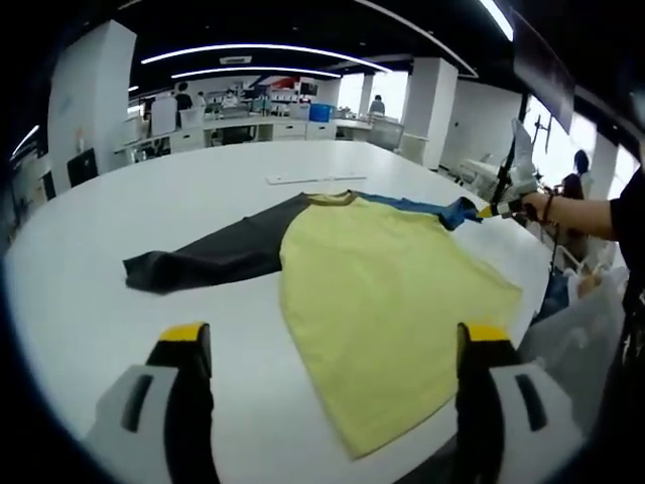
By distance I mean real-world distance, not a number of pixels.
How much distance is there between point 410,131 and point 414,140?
30.53 inches

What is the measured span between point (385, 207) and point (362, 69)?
6799 mm

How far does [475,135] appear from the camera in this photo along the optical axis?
11.763 ft

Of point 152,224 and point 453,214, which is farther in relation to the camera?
point 453,214

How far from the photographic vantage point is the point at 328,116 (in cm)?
244.0

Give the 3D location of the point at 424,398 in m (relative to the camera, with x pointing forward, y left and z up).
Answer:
(0.142, -0.087, -0.151)

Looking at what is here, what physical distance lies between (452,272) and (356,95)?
683.7 cm

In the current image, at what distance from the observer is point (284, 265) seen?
0.275m

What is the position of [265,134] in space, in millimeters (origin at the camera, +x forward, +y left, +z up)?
(2353, 823, 1284)

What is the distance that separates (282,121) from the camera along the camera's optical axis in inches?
83.59

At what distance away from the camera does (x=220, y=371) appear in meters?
0.148

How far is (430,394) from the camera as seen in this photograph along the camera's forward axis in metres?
0.145

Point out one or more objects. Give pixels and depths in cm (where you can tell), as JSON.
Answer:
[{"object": "dark grey sleeve", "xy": [207, 252], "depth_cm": 27.3}, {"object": "white table", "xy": [91, 303]}, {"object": "shirt", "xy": [378, 292], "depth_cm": 25.5}]

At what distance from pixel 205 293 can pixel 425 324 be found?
0.874 ft

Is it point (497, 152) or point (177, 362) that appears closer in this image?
point (177, 362)

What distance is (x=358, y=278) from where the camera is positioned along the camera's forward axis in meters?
0.272

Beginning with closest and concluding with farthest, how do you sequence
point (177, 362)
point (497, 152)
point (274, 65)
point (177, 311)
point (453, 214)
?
1. point (177, 362)
2. point (177, 311)
3. point (453, 214)
4. point (497, 152)
5. point (274, 65)

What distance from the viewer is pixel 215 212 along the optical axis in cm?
37.5
